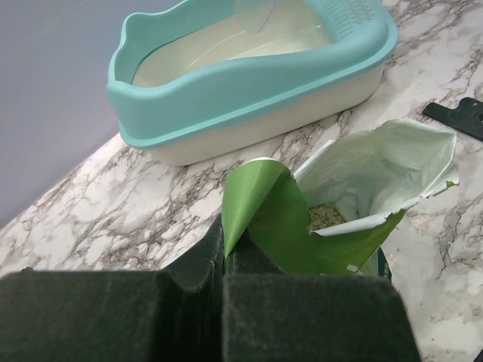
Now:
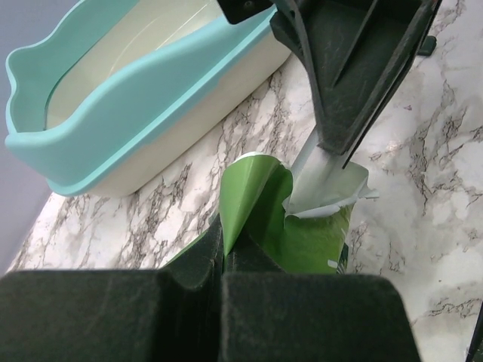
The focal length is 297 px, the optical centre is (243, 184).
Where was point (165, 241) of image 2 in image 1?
[197, 217]
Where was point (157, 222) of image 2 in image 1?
[196, 198]
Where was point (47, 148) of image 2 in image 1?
[138, 102]
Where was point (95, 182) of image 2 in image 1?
[161, 144]
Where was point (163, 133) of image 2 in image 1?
[233, 126]
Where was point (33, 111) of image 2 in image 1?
[128, 66]
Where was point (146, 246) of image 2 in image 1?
[179, 215]
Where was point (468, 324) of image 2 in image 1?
out of view
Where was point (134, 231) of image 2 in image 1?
[173, 199]
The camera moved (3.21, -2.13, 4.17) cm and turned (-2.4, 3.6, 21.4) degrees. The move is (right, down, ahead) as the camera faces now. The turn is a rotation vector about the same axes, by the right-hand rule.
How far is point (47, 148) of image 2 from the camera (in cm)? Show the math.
Match in image 1: (138, 102)
Lens distortion: small
With the camera's turn undone = (138, 102) rotated by (2.4, -3.6, -21.4) degrees = (90, 136)
Parallax in x = 90 - 47 = 43 px
Pixels from centre = 90 - 243 = -153 px
Depth = (focal length * move right - pixels from centre * move ahead) / parallax = (297 * 3.21 - (-153) * 4.17) / 43 = (953.37 - (-638.01)) / 43 = 1591.38 / 43 = 37.0 cm
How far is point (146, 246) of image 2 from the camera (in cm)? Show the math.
Match in image 1: (179, 215)
Lens distortion: small
With the camera's turn undone = (179, 215) rotated by (2.4, -3.6, -21.4) degrees = (174, 228)
Parallax in x = 174 - 146 = 28 px
Pixels from centre = 174 - 243 = -69 px
Depth = (focal length * move right - pixels from centre * move ahead) / parallax = (297 * 3.21 - (-69) * 4.17) / 28 = (953.37 - (-287.73)) / 28 = 1241.1 / 28 = 44.3 cm
